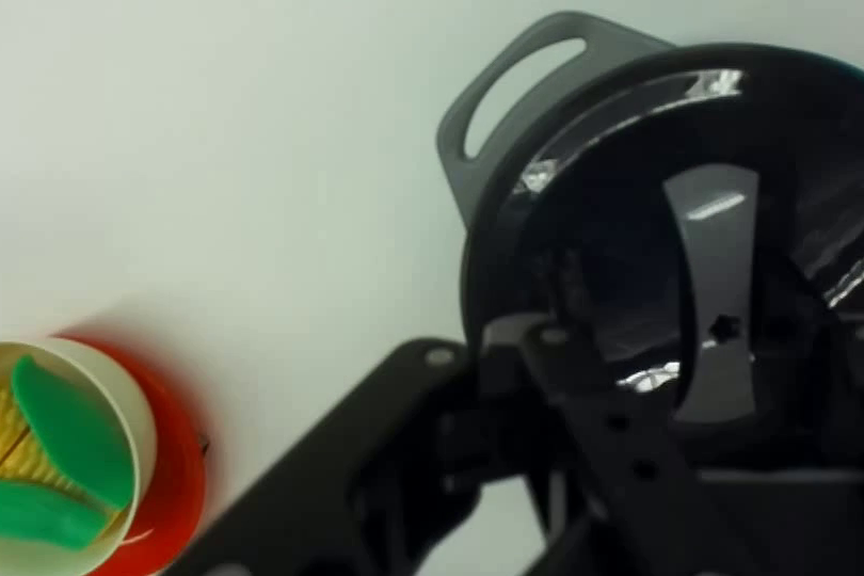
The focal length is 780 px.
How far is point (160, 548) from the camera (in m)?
0.276
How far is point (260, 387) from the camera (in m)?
0.280
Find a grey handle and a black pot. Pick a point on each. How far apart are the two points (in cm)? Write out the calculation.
Grey handle: pixel (616, 45), depth ≈ 24.7 cm
Black pot: pixel (654, 114), depth ≈ 15.7 cm
Difference in the image plane ≈ 3.2 cm
Depth difference = 24.7 - 15.7 = 9.0 cm
Total distance = sqrt(difference in the image plane^2 + depth difference^2) = sqrt(3.2^2 + 9.0^2) = 9.6 cm
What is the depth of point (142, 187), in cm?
26.9
